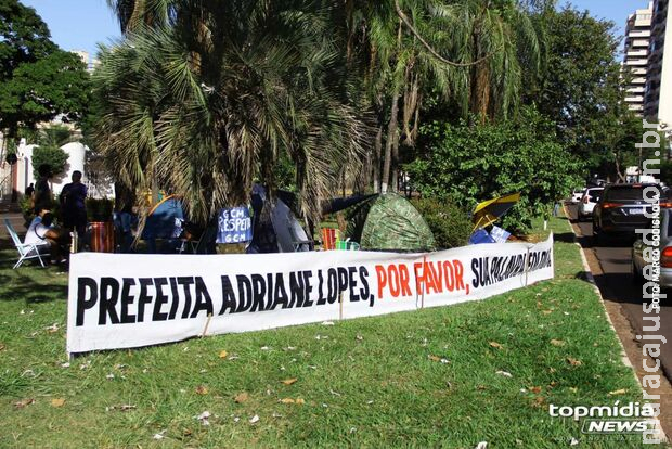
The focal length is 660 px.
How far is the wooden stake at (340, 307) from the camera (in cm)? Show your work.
Opposite edges: (340, 292), (340, 320)
Physical size ≈ 33.0 cm
Size in the image = 320 - 292 = 28 px
Distance from the camera = focal length · physical size / size in the image = 660 · 33.0 / 28 = 777.9 cm
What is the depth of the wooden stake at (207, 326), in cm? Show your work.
Opposite edges: (211, 312), (202, 337)
Physical size ≈ 27.5 cm
Size in the image = √((211 - 202)² + (337 - 312)²) = 27 px
Distance from the camera = focal length · physical size / size in the image = 660 · 27.5 / 27 = 672.2 cm
